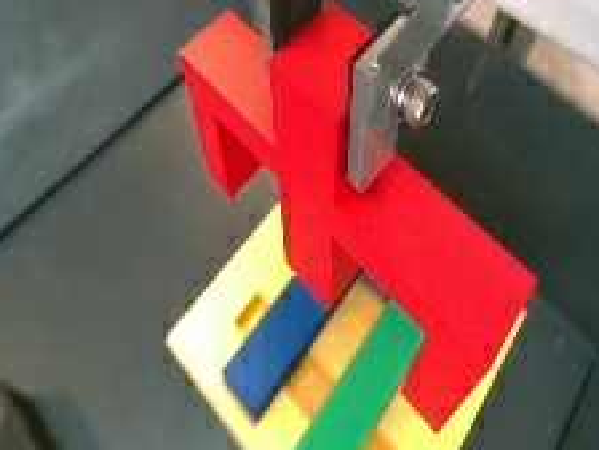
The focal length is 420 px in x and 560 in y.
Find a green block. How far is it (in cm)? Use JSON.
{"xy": [332, 440], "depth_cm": 31.0}
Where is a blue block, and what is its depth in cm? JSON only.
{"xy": [284, 333], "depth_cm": 34.3}
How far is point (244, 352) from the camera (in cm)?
33.6
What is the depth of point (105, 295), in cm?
44.0
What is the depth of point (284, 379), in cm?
34.2
